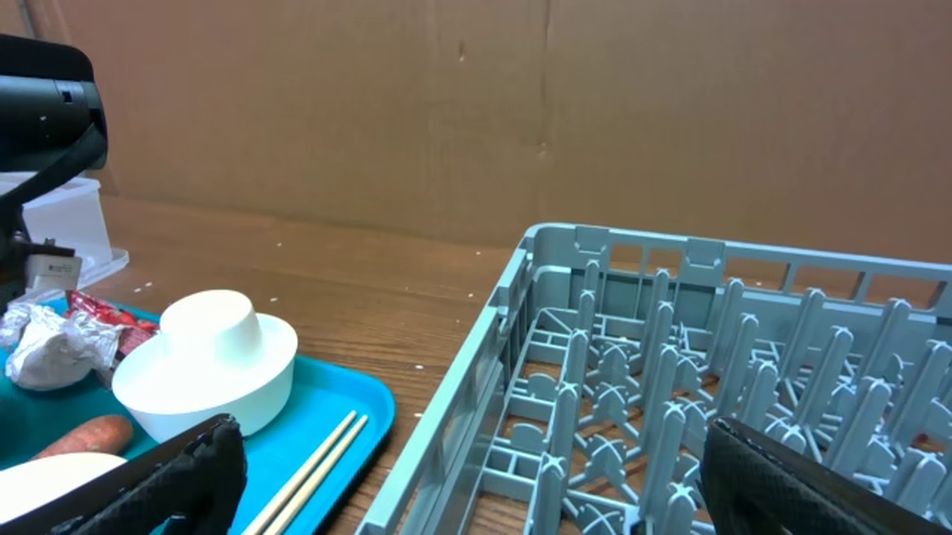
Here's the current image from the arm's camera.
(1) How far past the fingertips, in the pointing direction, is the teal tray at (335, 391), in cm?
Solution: 23.5 cm
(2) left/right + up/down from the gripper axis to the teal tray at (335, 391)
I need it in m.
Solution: left by 0.110 m and down by 0.180 m
